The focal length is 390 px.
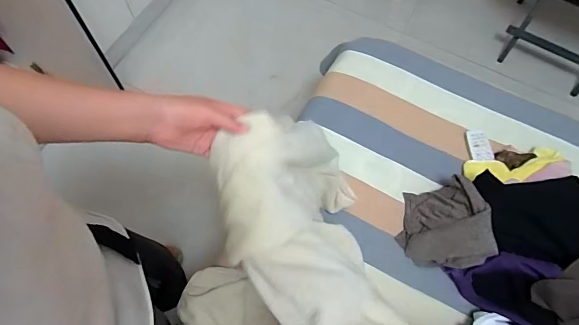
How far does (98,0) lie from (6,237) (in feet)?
4.062

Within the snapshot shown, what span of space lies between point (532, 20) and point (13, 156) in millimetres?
1806

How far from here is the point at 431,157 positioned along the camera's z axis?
0.927m

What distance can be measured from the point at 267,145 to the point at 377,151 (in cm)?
51.0

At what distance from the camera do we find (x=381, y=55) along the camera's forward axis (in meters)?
1.041

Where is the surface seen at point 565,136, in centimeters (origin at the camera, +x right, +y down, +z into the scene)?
(67.1, -6.3, 95.9)

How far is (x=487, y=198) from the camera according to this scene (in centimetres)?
80.8

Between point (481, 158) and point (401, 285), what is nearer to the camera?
point (401, 285)

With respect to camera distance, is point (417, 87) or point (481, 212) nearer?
point (481, 212)

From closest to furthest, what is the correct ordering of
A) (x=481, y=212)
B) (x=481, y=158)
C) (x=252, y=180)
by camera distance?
(x=252, y=180), (x=481, y=212), (x=481, y=158)

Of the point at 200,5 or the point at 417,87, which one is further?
the point at 200,5

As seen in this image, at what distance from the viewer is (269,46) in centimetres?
166.7

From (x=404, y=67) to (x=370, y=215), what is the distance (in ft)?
1.356

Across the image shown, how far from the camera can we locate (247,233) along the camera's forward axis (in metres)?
0.462

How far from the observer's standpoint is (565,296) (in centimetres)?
69.6

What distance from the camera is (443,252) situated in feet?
2.567

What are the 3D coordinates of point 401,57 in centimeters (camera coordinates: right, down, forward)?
(29.2, -27.3, 103.3)

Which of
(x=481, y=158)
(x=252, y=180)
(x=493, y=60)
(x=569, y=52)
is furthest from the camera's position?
(x=493, y=60)

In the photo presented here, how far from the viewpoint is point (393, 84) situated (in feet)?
3.287

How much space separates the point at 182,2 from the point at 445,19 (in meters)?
1.192

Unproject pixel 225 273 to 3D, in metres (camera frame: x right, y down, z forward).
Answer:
(-0.132, 0.227, 0.795)

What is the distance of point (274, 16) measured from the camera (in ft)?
5.629

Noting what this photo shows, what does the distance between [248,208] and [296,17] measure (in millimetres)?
1437
